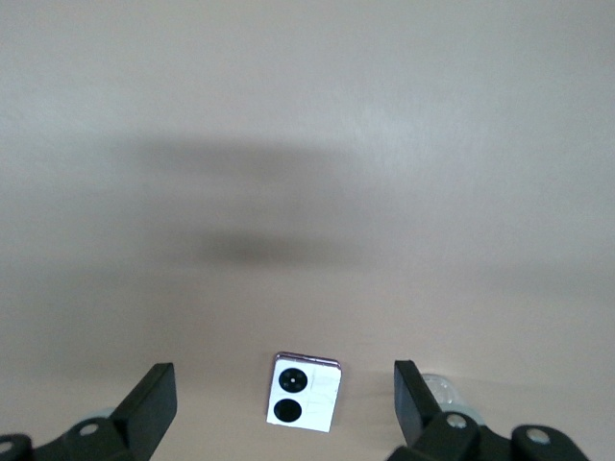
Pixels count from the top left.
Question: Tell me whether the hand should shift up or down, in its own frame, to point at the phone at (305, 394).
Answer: down

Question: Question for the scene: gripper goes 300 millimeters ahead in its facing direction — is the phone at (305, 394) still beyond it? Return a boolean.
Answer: false

